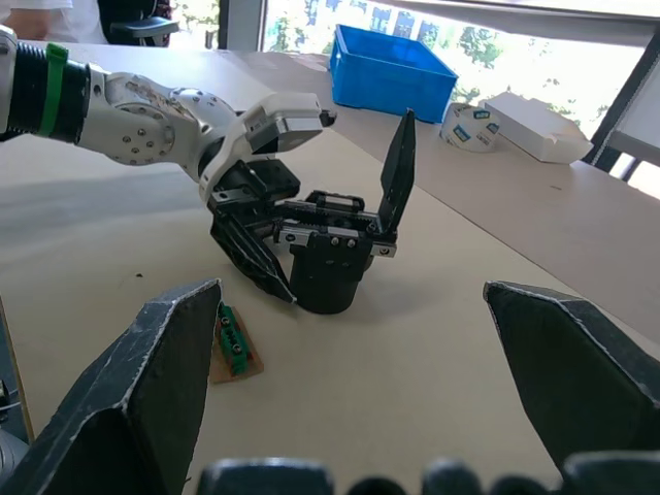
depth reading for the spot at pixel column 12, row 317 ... 9.1 inches.
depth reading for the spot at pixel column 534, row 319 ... 3.2 inches.
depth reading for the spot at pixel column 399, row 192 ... 9.0 inches.
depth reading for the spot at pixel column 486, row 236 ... 15.6 inches.
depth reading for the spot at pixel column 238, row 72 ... 28.7 inches.
